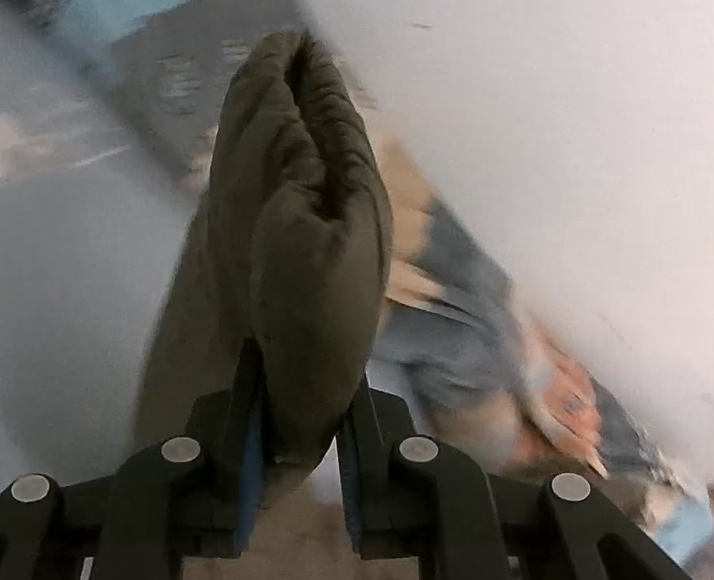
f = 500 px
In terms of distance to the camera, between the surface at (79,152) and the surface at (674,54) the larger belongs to the surface at (674,54).
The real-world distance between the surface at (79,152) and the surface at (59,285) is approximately sixteen centimetres.
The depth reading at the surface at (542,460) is seventy centimetres.
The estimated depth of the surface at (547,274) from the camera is one hundred five centimetres.
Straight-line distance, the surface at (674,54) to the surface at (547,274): fifty-five centimetres.
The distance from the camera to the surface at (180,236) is forty-nine centimetres.
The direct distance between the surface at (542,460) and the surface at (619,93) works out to sixty-nine centimetres.
